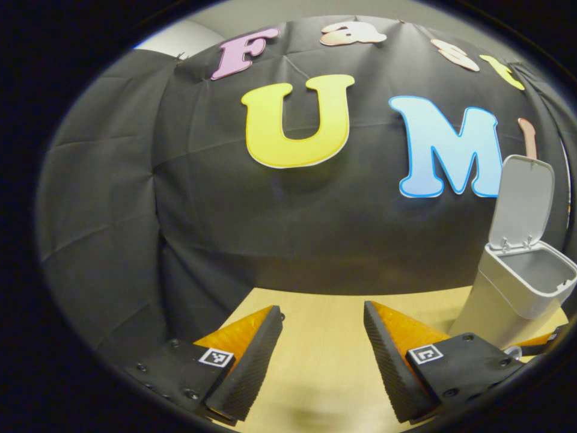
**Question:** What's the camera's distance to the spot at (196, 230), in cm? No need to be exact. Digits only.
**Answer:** 68

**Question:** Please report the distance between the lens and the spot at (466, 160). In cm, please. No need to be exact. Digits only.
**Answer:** 35

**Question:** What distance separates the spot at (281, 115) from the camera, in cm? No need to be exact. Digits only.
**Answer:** 50

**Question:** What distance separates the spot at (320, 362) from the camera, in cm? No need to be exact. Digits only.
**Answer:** 33

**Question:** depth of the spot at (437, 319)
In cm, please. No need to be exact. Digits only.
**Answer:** 36

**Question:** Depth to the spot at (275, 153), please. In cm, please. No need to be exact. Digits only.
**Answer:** 53

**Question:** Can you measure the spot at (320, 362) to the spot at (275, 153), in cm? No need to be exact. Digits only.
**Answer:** 65

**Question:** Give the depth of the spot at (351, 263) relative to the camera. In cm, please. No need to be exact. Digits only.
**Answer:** 56

